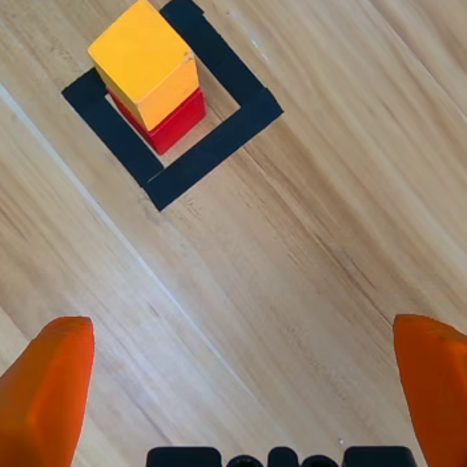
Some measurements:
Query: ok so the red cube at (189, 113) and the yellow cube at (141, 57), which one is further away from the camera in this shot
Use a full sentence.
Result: Between the yellow cube at (141, 57) and the red cube at (189, 113), the one that lies farther from the camera is the red cube.
